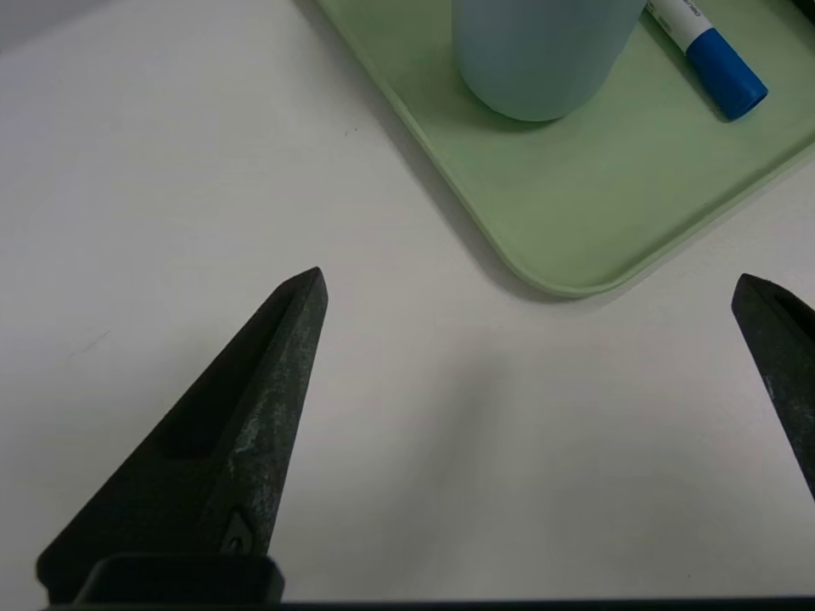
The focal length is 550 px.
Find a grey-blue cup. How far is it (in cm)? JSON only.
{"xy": [537, 47], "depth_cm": 18.5}
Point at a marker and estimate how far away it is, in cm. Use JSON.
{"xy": [733, 86], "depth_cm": 23.5}
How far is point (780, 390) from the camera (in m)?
0.106
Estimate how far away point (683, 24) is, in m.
0.239
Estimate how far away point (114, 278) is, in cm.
20.8
